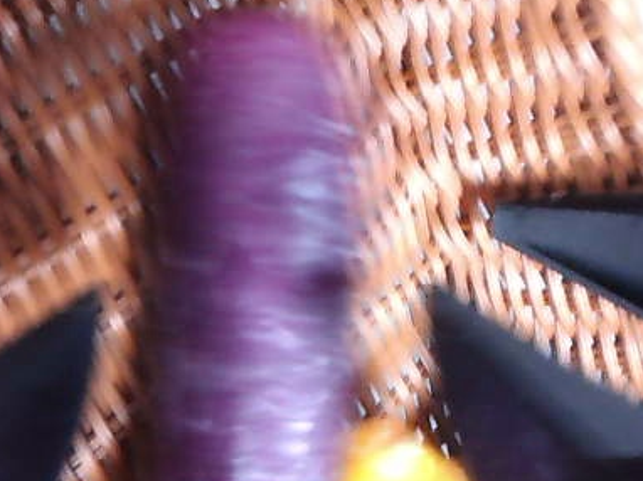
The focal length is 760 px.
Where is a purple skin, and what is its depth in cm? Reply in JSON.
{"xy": [249, 352], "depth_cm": 12.6}
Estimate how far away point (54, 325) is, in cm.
9.9
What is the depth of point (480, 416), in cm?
8.5
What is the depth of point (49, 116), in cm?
16.7
